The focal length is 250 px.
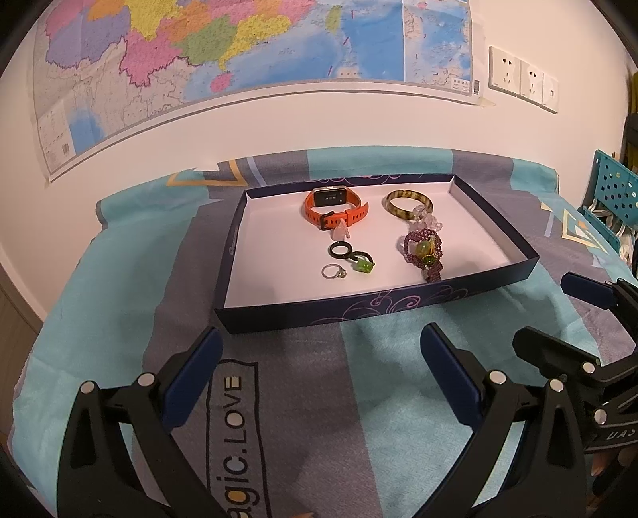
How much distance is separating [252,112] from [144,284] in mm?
282

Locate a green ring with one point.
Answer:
(362, 264)

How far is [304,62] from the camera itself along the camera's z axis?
10.65 inches

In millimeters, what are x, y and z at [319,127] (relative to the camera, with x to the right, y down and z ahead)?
(-2, -201, 341)

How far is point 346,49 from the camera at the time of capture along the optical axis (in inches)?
10.22

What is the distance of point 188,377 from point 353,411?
4.11 inches

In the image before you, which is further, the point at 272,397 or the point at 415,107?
the point at 415,107

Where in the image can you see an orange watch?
(335, 207)

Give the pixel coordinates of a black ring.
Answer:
(340,250)

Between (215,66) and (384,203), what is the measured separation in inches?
12.64

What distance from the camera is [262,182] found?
1.211 feet

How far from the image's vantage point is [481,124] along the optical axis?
338mm

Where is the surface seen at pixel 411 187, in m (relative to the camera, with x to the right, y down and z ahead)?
(0.126, -0.097, 0.315)

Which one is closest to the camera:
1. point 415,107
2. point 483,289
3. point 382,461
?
point 382,461

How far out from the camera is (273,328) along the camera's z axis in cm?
17.6

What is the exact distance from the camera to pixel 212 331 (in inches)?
3.86

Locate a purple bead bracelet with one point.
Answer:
(425, 255)

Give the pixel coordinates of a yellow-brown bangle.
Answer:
(408,204)

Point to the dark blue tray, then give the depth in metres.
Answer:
(339, 319), 0.178 metres

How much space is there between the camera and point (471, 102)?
1.023 ft

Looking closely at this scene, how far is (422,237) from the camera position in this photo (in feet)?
0.762

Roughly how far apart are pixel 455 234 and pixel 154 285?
340mm

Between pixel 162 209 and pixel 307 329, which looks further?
pixel 162 209
